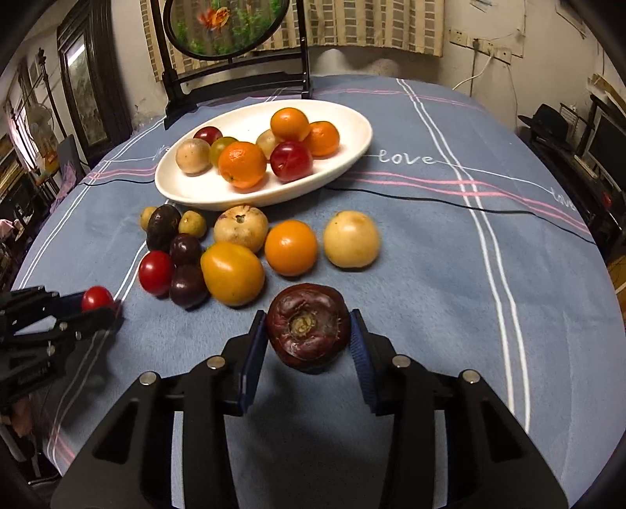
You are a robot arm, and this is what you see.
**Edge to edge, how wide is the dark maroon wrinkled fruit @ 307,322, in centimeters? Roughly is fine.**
4 cm

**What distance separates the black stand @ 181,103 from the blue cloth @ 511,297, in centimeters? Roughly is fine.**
72 cm

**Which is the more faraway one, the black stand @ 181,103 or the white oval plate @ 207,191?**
the black stand

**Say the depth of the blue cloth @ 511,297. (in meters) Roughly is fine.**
0.13 m

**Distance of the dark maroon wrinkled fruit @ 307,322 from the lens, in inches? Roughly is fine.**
4 in

